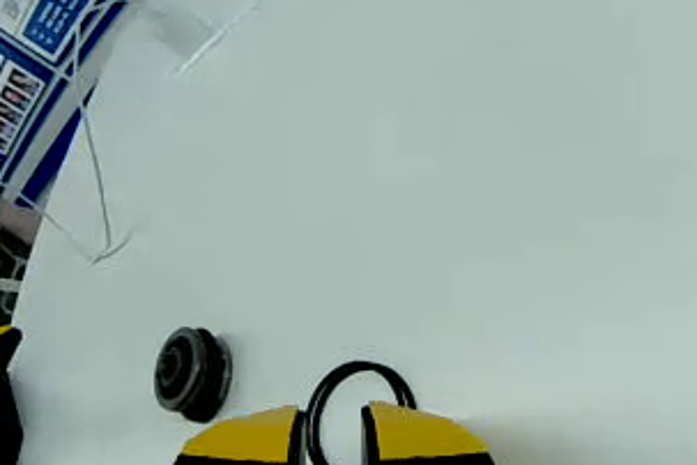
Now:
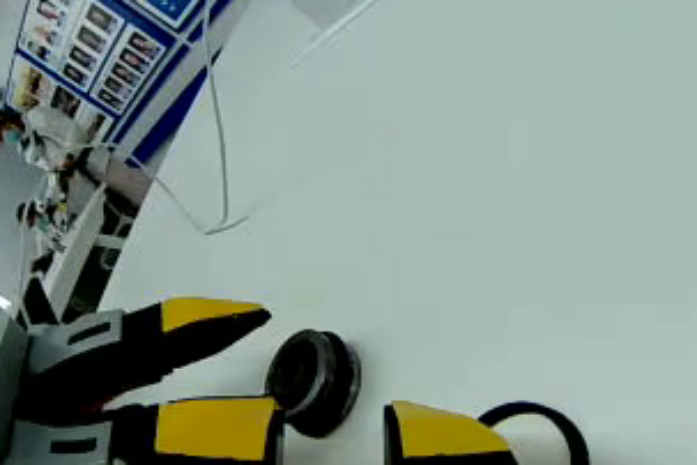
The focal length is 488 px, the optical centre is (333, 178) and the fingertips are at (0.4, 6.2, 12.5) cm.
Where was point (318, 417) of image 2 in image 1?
[202, 404]
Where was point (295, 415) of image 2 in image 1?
[180, 404]
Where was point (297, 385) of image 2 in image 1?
[178, 376]
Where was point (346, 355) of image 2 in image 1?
[216, 345]
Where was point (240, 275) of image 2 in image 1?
[132, 298]
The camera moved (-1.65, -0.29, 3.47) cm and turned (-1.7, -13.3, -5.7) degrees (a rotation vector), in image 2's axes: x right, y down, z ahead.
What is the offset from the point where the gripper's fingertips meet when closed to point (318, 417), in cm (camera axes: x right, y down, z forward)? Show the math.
Match in image 1: (202, 404)
Lens distortion: noticeable, but triangulation still works here
Corrected for the turn = (202, 404) rotated by (1.7, 13.3, 5.7) degrees = (299, 371)
Parallax in y = 371 − 417 = -46 px
Pixels from centre = 371 − 178 = 193 px
Depth = (focal length × move down − pixels from centre × move ahead) ÷ parallax = (488 × (-0.29) − 193 × 3.47) ÷ (-46) = (-141.52 − 669.71) ÷ (-46) = -811.23 ÷ (-46) = 17.6 cm
Right of the camera ≈ -0.6 cm
Down from the camera ≈ 9.4 cm
Offset = (right, down, depth) − fingertips = (-0.6, 9.4, 17.6) − (0.4, 6.2, 12.5) = (-1.0, 3.2, 5.1) cm
Is that point where the fingertips would close? no
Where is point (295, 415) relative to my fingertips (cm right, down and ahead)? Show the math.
Match in image 1: (180, 404)
Lens distortion: noticeable, but triangulation still works here
Corrected for the turn = (180, 404) rotated by (1.7, 13.3, 5.7) degrees = (280, 367)
Parallax in y = 367 − 415 = -48 px
Pixels from centre = 367 − 178 = 189 px
Depth = (focal length × move down − pixels from centre × move ahead) ÷ parallax = (488 × (-0.29) − 189 × 3.47) ÷ (-48) = (-141.52 − 655.83) ÷ (-48) = -797.35 ÷ (-48) = 16.6 cm
Right of the camera ≈ -1.4 cm
Down from the camera ≈ 8.8 cm
Offset = (right, down, depth) − fingertips = (-1.4, 8.8, 16.6) − (0.4, 6.2, 12.5) = (-1.8, 2.6, 4.1) cm
Is that point where the fingertips would close? no
